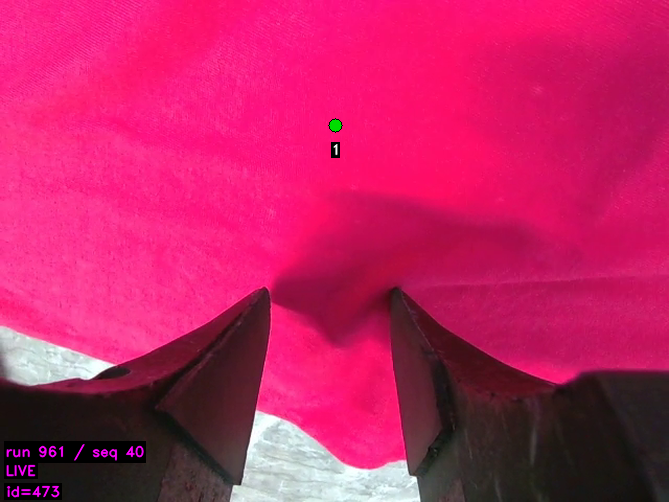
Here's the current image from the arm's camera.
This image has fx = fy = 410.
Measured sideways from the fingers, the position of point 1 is 0.1in right.
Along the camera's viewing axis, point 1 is 4.8in out.
